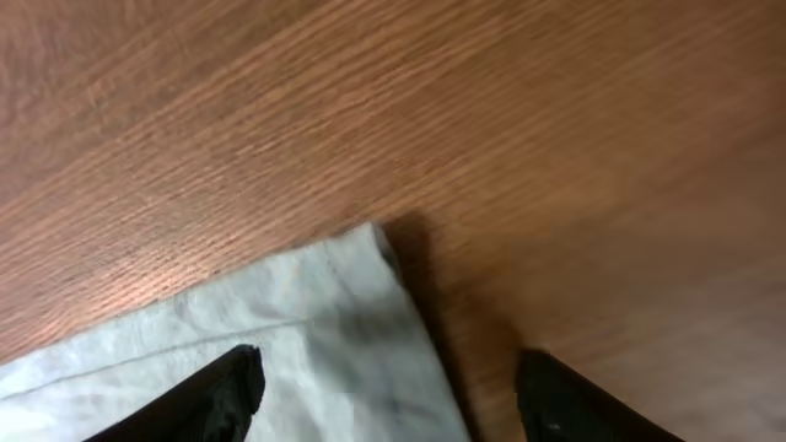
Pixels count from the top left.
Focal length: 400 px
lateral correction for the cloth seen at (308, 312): left
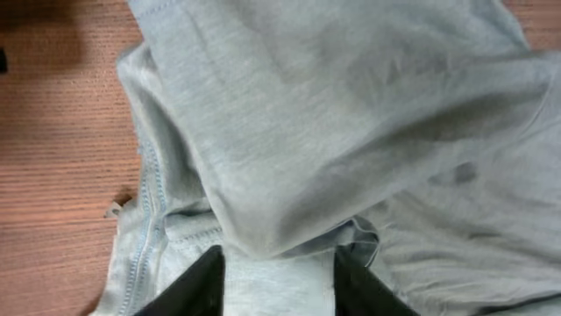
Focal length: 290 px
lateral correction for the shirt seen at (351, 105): right
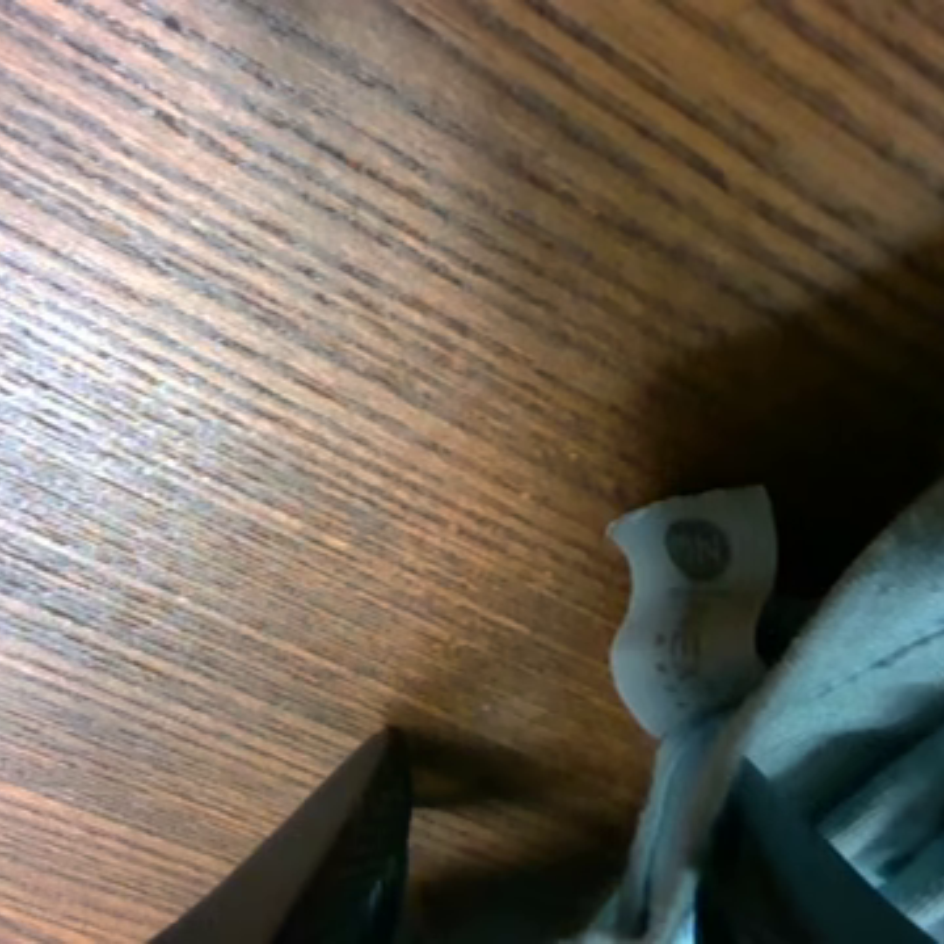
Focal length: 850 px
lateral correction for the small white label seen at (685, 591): right
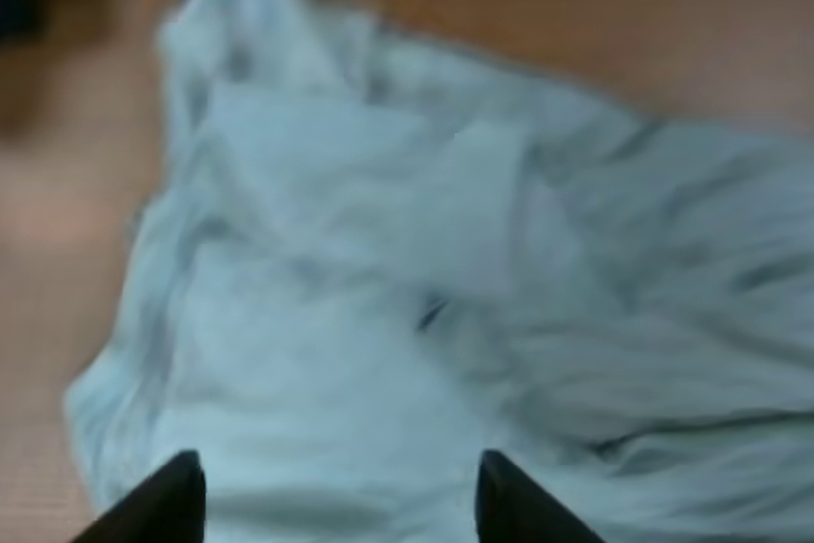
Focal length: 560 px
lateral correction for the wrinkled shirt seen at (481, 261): right
